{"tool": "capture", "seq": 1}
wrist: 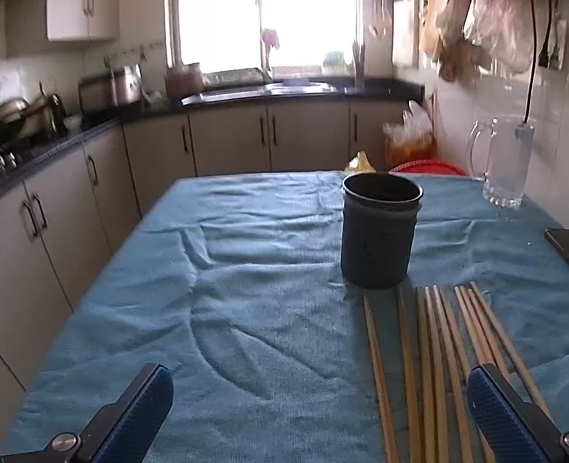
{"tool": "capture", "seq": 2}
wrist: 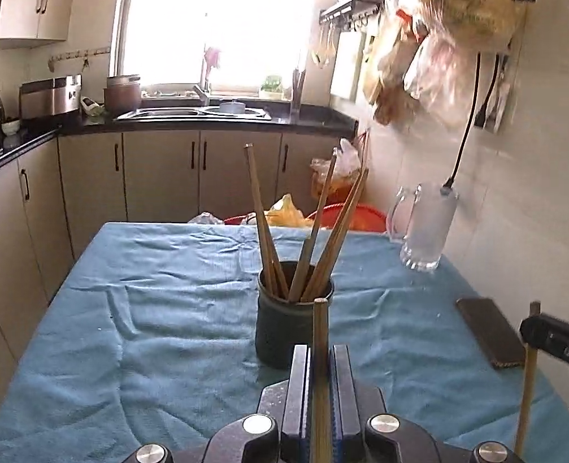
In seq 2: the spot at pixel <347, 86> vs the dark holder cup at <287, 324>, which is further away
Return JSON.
{"result": "spot at pixel <347, 86>"}
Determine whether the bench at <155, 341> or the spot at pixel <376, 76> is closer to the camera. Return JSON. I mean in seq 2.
{"result": "bench at <155, 341>"}
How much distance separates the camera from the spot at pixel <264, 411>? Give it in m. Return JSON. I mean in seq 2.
{"result_m": 0.083}
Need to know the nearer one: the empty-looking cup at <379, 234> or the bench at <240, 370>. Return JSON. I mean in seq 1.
{"result": "bench"}
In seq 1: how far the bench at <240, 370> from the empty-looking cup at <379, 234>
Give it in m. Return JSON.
{"result_m": 0.175}
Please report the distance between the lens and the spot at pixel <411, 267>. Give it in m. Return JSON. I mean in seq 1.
{"result_m": 0.379}
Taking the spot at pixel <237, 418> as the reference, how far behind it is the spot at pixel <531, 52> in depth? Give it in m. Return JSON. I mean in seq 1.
{"result_m": 0.357}
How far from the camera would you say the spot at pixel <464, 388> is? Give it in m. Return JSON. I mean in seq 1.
{"result_m": 0.224}
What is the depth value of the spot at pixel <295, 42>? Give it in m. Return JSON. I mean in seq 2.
{"result_m": 1.894}
